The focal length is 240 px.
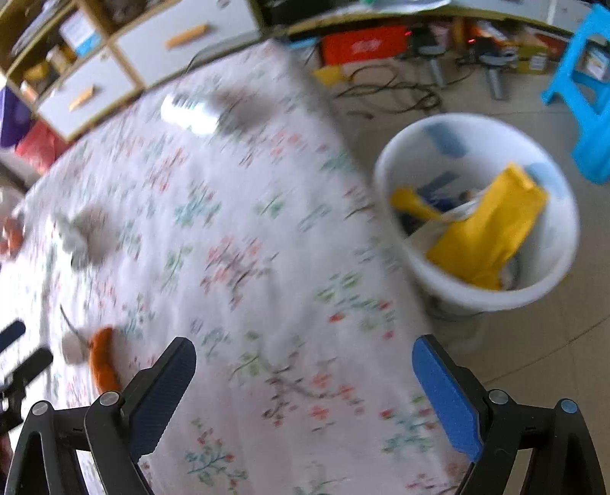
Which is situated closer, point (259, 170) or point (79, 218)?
point (259, 170)

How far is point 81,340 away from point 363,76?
0.865 meters

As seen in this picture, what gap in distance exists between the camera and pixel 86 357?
169 mm

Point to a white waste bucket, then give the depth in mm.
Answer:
(480,213), 185 mm

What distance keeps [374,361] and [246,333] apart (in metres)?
0.074

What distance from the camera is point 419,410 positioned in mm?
112

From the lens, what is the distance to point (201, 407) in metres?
0.136

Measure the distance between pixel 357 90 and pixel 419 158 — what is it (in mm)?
549

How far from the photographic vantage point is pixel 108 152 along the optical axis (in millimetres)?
281

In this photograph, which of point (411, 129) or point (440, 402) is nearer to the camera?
point (440, 402)

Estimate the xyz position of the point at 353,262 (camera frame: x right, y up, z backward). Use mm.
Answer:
(28, -4, -152)

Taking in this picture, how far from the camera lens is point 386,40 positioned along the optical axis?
23.20 inches

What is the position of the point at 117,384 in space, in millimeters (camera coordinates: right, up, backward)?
(-144, -100, -152)

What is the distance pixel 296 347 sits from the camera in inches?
5.53

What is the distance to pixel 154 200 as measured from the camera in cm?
21.4

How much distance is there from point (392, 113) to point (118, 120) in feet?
1.965

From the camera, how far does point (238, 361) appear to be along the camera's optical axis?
0.144 metres

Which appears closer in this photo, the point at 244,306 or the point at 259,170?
the point at 244,306
